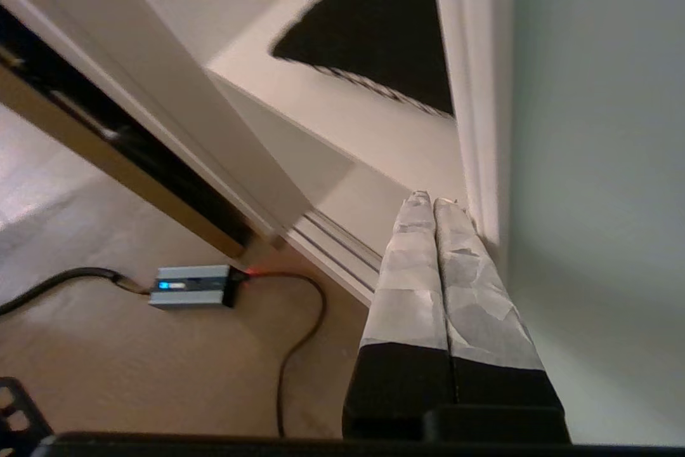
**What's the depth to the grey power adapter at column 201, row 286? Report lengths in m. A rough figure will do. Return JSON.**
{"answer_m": 1.04}

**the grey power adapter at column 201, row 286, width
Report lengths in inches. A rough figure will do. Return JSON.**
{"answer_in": 4}

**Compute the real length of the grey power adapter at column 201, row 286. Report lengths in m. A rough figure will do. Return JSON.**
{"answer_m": 0.23}

